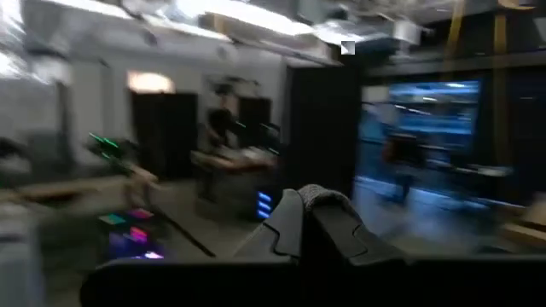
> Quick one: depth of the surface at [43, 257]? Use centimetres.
Approximately 238.4 cm.
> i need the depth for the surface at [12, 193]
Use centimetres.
Depth: 192.4 cm.
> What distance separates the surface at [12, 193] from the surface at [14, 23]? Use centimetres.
Just about 188.5 cm.
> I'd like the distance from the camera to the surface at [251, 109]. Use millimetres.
3519 mm.
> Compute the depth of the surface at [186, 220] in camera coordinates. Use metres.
Maybe 3.549 m.
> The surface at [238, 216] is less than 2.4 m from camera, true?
No.
